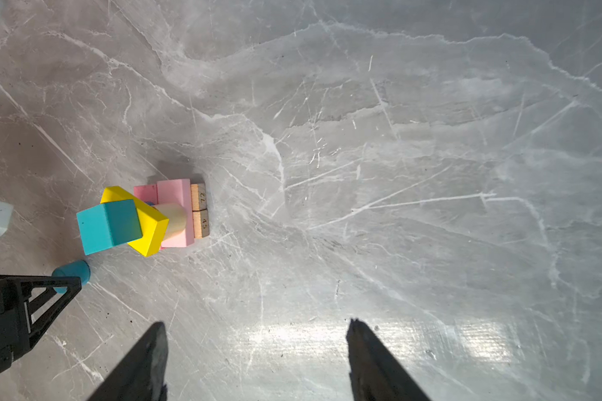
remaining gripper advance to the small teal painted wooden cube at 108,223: 10.7 cm
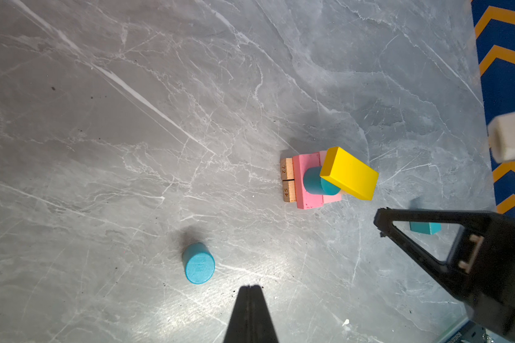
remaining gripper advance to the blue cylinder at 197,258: 8.2 cm
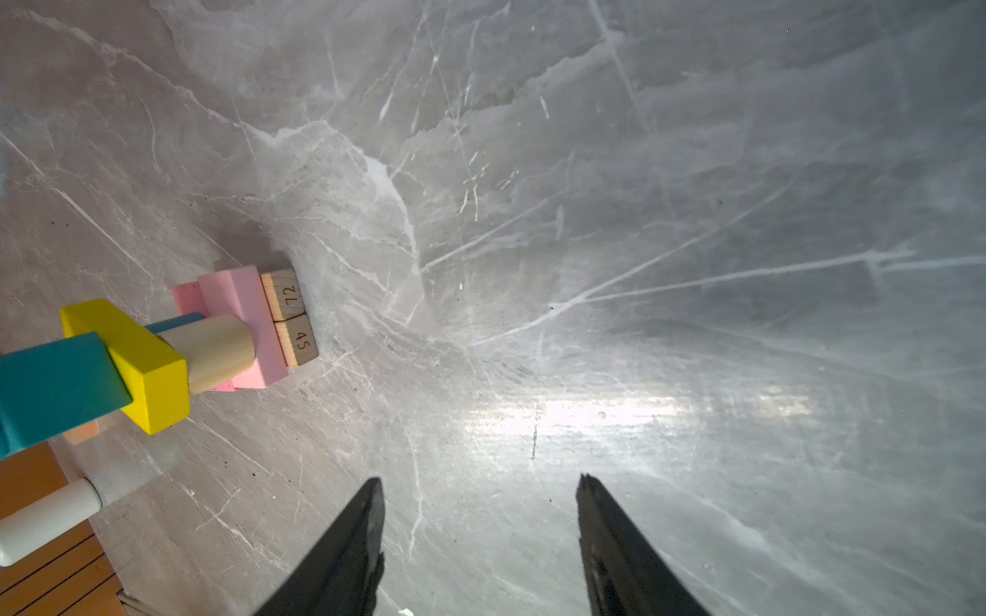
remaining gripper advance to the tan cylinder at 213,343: 7.4 cm
